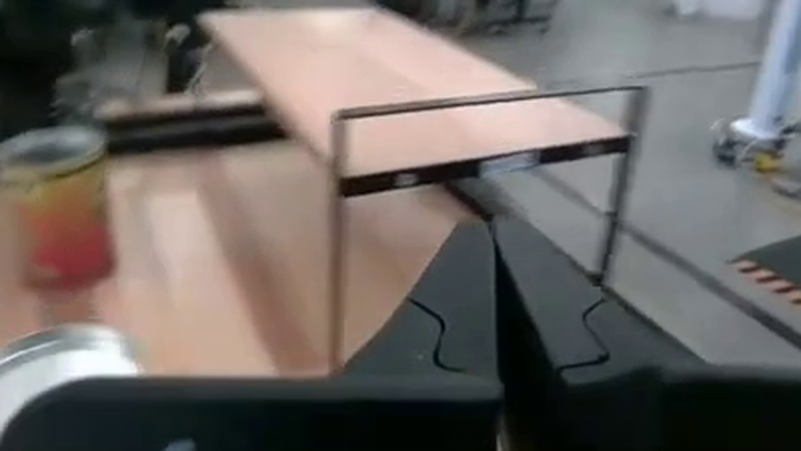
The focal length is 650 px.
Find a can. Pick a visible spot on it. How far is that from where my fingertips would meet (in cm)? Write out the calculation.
Where the fingertips would meet: pixel (479, 248), depth ≈ 10.9 cm
Can: pixel (51, 163), depth ≈ 43.3 cm
Ahead = object depth - fingertip depth = 43.3 - 10.9 = 32.4 cm
Right of the fingertips ≈ -25.6 cm
Down from the fingertips ≈ -0.1 cm
Distance = √(ahead² + right² + down²) = √(32.4² + (-25.6)² + (-0.1)²) = 41.3 cm
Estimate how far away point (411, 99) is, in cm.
45.5
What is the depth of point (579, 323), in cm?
6.8
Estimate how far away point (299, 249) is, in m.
0.538
